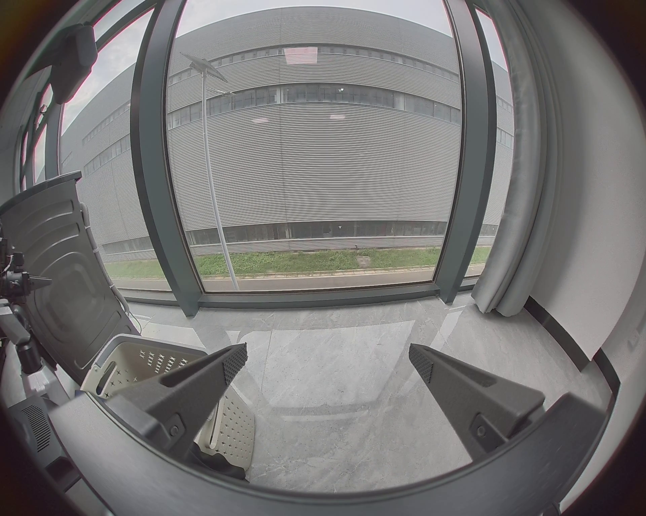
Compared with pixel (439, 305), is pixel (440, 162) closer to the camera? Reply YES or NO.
YES
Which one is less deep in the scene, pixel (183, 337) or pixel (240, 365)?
pixel (240, 365)
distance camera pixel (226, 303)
87.2cm
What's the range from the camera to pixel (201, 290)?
89.7cm
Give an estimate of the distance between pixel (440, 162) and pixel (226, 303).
131.9cm
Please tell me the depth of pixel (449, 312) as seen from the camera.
82.1cm
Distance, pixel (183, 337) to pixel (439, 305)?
139.0cm
